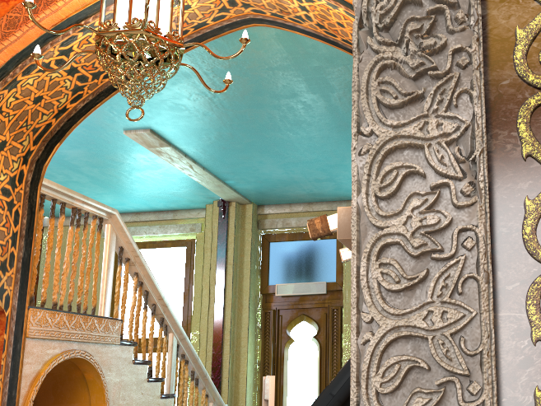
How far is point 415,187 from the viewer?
1.20m

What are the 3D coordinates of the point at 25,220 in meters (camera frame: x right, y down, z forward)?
(-1.97, 0.15, 6.51)

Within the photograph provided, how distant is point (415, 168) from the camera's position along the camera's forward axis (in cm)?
120

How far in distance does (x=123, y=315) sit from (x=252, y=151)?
3103 millimetres

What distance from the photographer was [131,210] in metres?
13.8

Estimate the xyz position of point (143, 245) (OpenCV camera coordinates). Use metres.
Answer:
(-2.24, 0.79, 13.93)

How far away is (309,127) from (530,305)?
807cm

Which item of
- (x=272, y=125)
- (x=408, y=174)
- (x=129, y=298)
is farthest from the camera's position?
(x=129, y=298)

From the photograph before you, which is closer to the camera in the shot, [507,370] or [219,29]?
[507,370]

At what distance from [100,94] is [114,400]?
3121mm

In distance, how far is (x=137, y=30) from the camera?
4085mm

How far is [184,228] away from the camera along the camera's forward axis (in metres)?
13.6

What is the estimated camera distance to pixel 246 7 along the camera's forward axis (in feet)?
20.4

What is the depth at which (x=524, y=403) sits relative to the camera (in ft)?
3.75

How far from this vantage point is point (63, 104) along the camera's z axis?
6483 millimetres

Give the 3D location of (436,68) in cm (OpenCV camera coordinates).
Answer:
(29, -24, 124)

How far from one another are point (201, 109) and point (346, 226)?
3.74 metres

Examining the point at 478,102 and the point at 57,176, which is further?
the point at 57,176

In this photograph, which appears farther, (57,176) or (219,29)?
(57,176)

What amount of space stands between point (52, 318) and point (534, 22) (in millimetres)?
6090

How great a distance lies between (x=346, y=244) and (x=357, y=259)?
4.54 meters

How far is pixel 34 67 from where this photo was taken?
598 centimetres

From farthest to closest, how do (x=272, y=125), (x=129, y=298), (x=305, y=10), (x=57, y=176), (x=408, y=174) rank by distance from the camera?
(x=129, y=298), (x=57, y=176), (x=272, y=125), (x=305, y=10), (x=408, y=174)
